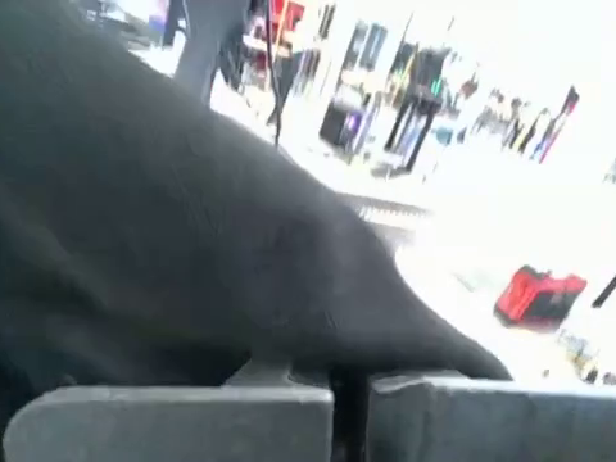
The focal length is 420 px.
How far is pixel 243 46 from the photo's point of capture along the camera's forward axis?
17.55 inches

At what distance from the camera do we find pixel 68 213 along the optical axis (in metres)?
0.088

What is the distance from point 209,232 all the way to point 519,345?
2.772m

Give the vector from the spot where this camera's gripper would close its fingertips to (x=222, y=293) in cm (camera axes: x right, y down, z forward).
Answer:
(-2.1, -0.5, -2.0)

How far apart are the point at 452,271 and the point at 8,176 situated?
10.459 feet

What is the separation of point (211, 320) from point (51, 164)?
4.9cm

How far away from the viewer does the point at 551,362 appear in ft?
7.942

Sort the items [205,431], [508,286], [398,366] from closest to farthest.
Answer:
[205,431] → [398,366] → [508,286]

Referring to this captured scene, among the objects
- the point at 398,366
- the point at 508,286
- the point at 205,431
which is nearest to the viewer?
the point at 205,431

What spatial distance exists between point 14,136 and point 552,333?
313.0cm

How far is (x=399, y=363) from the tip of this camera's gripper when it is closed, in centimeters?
4.4

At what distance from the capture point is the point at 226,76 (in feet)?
1.473

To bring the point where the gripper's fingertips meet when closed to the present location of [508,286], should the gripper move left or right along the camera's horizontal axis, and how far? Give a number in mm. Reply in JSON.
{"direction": "right", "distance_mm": 1324}

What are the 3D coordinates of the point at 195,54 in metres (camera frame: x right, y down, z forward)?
(-0.119, -0.187, 0.432)

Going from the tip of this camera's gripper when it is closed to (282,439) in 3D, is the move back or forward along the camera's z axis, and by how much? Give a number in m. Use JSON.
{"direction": "back", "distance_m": 0.074}

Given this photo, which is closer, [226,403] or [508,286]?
[226,403]

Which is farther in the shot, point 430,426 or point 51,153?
point 51,153

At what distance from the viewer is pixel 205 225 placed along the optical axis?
0.089 m

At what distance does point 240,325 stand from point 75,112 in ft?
0.192

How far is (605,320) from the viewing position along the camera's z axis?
285.9cm

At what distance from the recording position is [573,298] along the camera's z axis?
279.3cm

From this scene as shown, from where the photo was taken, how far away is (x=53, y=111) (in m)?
0.085

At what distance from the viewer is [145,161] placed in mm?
88

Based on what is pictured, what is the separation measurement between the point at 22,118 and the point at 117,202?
27 mm

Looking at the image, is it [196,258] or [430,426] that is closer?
[430,426]

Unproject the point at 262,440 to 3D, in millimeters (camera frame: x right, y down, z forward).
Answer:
(-4, 18, 34)

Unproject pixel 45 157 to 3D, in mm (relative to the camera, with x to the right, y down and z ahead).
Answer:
(-57, -16, 86)
